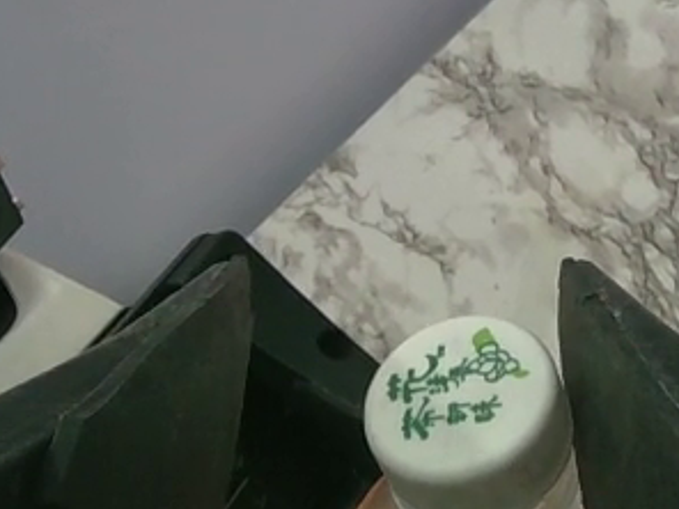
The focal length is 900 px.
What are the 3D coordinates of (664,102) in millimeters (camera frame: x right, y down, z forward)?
(231, -108, 614)

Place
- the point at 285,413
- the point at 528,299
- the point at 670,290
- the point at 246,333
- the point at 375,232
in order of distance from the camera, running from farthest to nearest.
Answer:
the point at 375,232
the point at 528,299
the point at 670,290
the point at 285,413
the point at 246,333

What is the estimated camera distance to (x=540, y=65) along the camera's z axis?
2.279ft

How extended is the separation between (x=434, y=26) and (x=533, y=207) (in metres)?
0.248

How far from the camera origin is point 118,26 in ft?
2.173

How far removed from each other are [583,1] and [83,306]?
0.577 m

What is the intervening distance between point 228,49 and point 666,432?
0.670m

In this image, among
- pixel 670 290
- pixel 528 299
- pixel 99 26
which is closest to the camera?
pixel 670 290

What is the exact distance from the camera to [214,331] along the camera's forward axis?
126 millimetres

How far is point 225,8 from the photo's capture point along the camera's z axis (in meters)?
0.694

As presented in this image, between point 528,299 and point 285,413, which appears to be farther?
point 528,299

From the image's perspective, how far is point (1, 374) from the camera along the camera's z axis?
0.226m

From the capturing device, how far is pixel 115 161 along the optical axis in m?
0.718

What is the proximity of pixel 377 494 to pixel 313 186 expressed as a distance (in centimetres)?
60.0

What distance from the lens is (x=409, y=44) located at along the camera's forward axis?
796 mm

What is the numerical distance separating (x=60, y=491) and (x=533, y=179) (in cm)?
59.2

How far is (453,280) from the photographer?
63.6 cm

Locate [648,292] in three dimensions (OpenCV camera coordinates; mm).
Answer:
(193, 24, 552)

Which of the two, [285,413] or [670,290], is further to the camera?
[670,290]

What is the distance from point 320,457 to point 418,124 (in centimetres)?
51.8

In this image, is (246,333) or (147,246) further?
(147,246)

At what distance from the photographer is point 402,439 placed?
0.128 meters

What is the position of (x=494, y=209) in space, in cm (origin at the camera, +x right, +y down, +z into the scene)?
(11.3, -3.3, 64.9)
